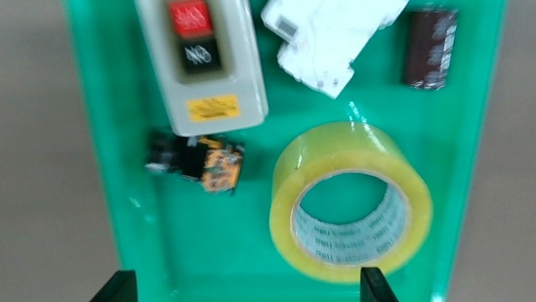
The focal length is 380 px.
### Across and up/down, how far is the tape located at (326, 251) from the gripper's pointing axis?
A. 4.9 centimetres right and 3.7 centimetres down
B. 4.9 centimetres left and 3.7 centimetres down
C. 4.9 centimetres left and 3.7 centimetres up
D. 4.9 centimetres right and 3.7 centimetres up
A. 4.9 centimetres right and 3.7 centimetres down

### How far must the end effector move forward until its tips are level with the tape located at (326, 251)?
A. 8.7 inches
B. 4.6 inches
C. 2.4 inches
B. 4.6 inches

